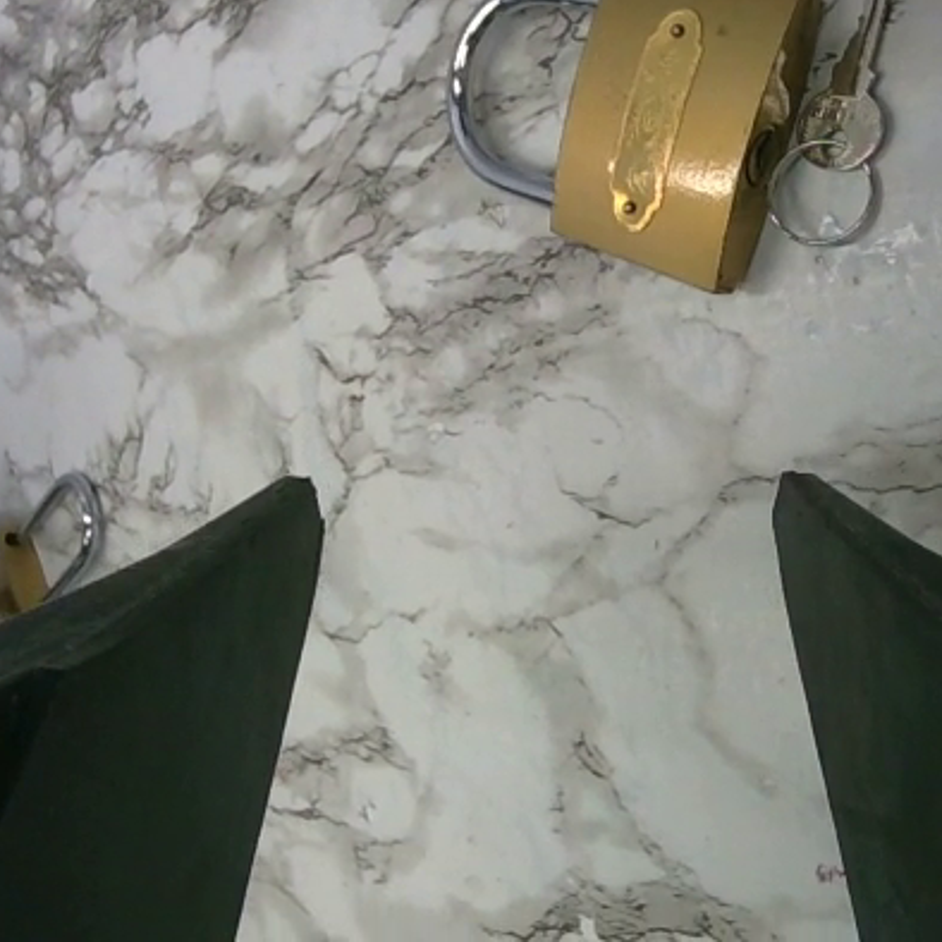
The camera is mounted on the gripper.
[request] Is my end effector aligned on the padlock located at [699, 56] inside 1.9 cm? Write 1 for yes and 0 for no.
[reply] 0
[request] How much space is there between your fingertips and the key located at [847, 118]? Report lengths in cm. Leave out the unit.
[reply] 11
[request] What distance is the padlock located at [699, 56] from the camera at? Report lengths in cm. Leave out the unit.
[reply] 20
